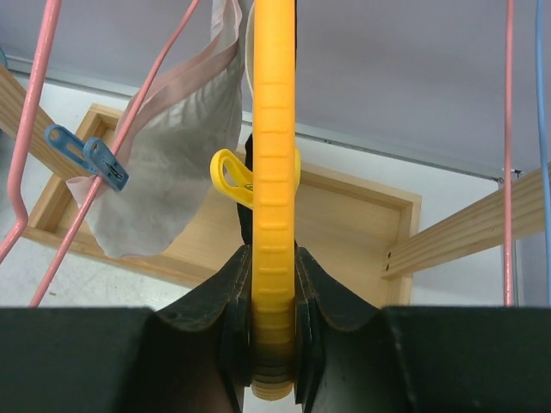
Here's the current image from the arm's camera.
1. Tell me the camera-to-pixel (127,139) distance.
It's 0.229 meters away.
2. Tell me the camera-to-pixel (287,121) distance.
It's 0.092 meters away.
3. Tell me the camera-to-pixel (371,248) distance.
It's 0.565 meters away.
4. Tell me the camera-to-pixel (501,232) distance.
It's 0.294 meters away.
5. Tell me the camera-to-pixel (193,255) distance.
It's 0.532 meters away.
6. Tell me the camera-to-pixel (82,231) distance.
It's 0.526 meters away.
